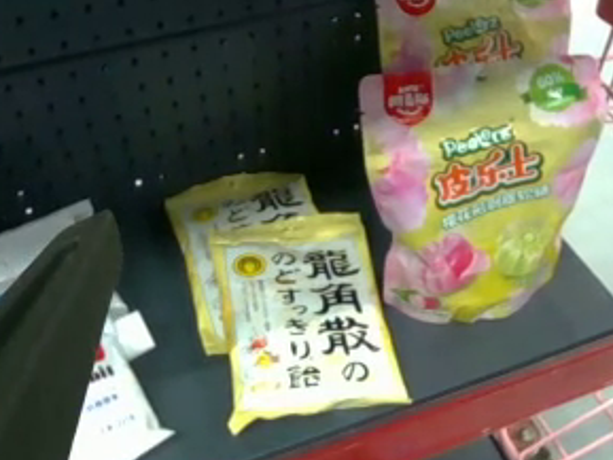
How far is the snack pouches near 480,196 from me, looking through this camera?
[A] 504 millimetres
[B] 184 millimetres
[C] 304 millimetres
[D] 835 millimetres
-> [A] 504 millimetres
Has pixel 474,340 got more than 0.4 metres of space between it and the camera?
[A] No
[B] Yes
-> [B] Yes
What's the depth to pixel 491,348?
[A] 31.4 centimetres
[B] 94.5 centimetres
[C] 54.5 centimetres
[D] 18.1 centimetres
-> [C] 54.5 centimetres
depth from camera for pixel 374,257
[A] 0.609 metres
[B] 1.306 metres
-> [A] 0.609 metres
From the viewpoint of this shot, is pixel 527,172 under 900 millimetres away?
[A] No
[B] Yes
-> [B] Yes
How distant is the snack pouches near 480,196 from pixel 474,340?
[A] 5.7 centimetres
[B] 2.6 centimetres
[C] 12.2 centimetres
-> [C] 12.2 centimetres
